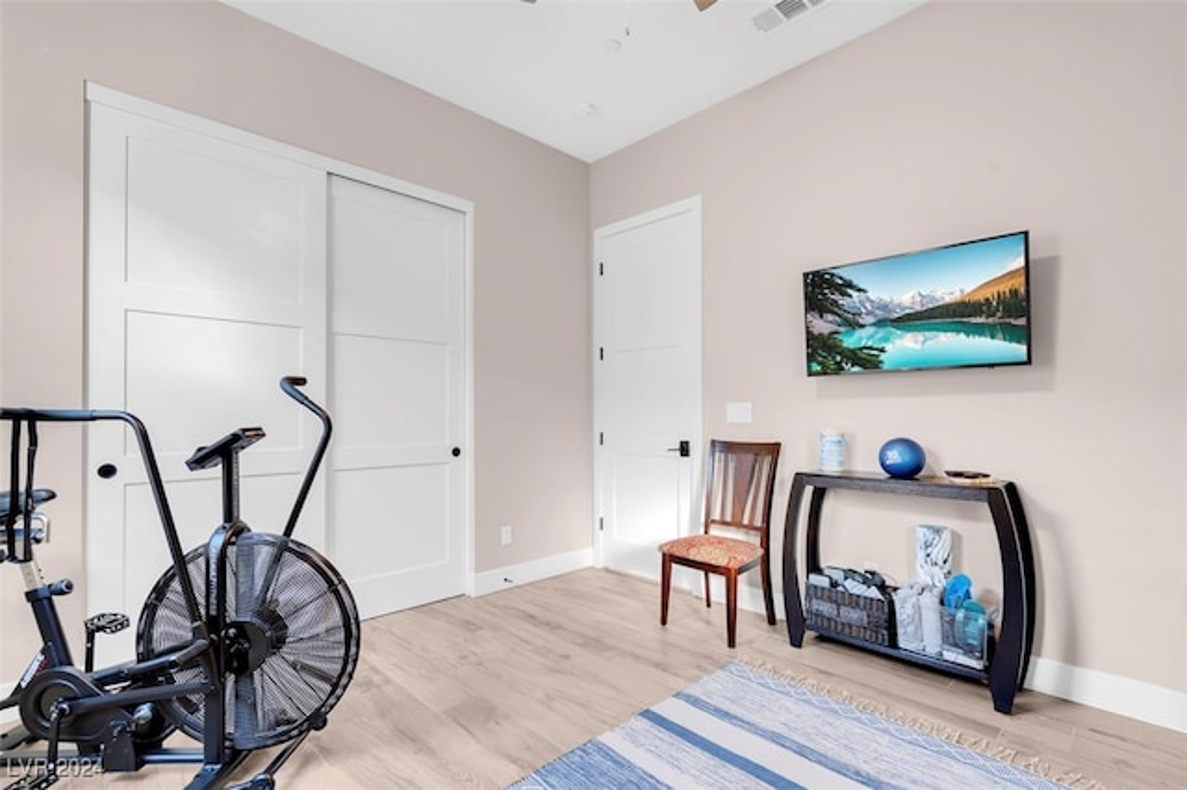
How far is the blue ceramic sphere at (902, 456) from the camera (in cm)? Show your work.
Edges: (878, 458), (926, 458)
True size ≈ 21.0 cm
Size in the image = 926 − 878 = 48 px
Focal length ≈ 560 px
Distance from the camera = focal length × true size / size in the image = 560 × 21.0 / 48 = 245.0 cm
